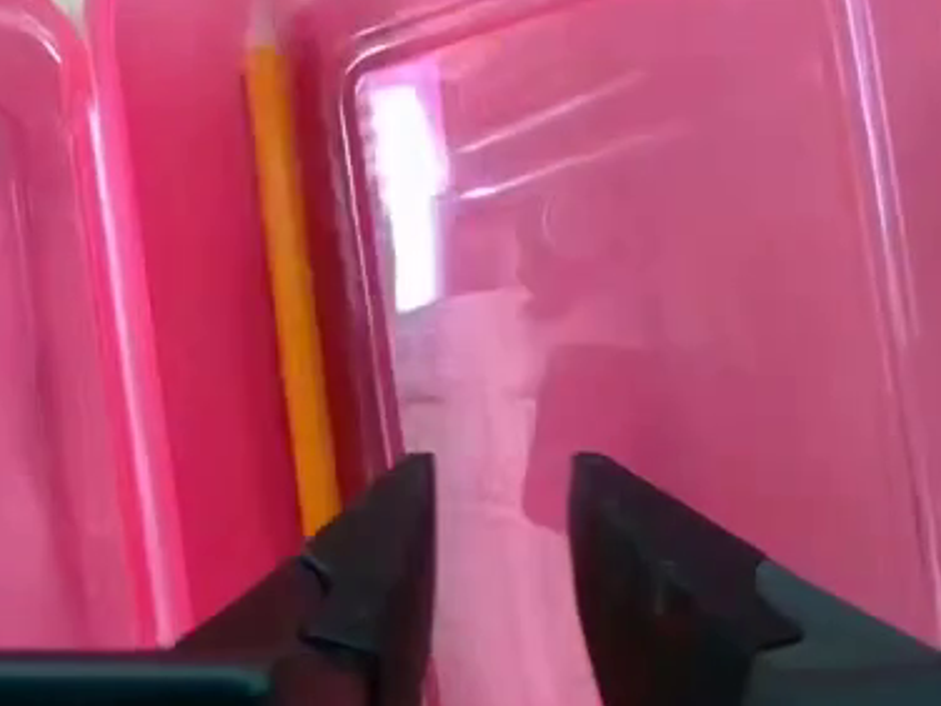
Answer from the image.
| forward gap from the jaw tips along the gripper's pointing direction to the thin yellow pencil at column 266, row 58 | 0.062 m. |
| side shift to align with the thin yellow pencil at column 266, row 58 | Left by 0.042 m. |
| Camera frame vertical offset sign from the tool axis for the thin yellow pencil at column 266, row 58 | Up. |
